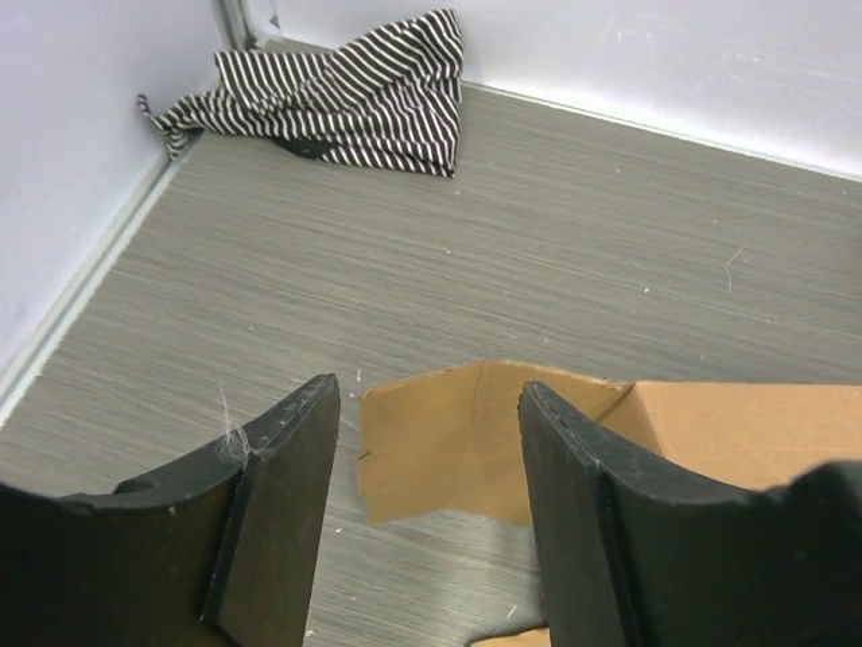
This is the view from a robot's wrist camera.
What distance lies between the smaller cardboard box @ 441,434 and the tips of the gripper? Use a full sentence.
The straight-line distance between the gripper tips and the smaller cardboard box @ 441,434 is 12.6 cm.

